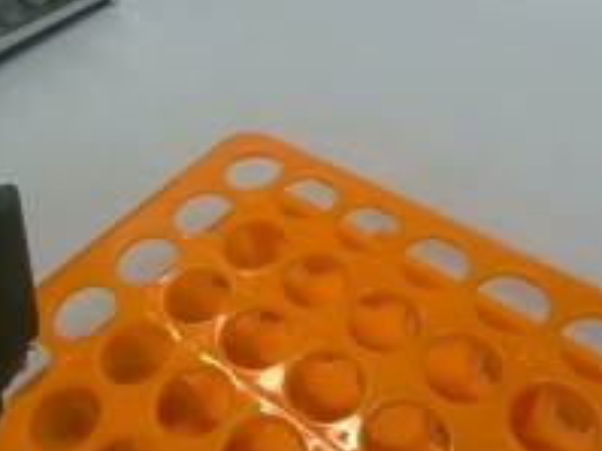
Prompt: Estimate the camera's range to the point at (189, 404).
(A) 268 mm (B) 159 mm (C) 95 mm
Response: B

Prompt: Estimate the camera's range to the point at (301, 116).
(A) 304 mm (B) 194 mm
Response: A

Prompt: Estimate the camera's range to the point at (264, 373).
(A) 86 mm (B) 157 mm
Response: B

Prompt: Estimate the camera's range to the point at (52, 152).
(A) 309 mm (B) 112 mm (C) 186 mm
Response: A

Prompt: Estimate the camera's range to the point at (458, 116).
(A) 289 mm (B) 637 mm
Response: A

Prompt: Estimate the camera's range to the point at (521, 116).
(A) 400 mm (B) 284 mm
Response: B

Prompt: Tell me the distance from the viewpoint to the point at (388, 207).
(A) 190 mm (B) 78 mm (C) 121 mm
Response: A

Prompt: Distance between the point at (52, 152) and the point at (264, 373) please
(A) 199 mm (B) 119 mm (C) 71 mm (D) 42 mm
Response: A

